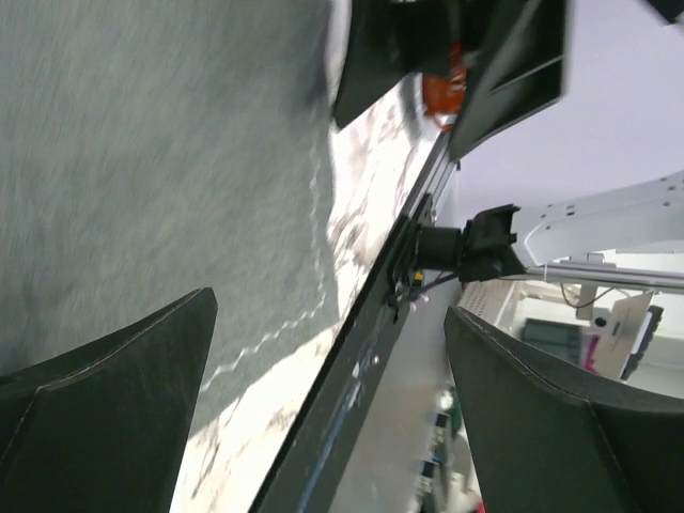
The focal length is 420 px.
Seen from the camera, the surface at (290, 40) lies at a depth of 11.0 in.
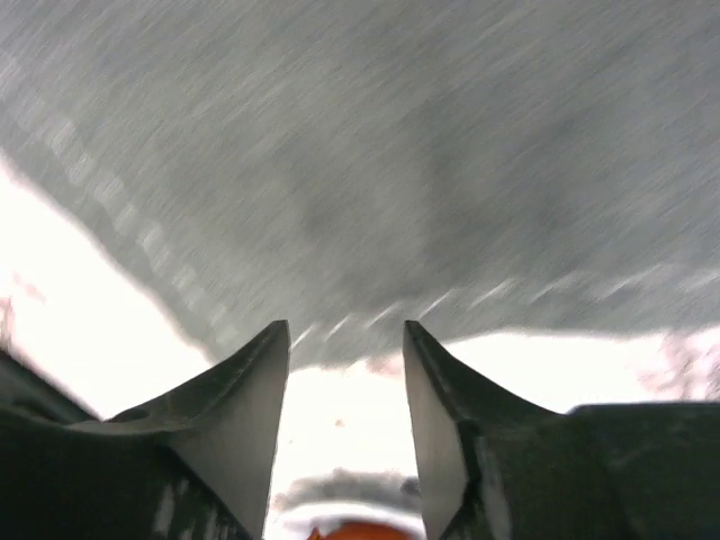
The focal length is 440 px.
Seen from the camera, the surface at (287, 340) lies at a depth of 5.5 in.
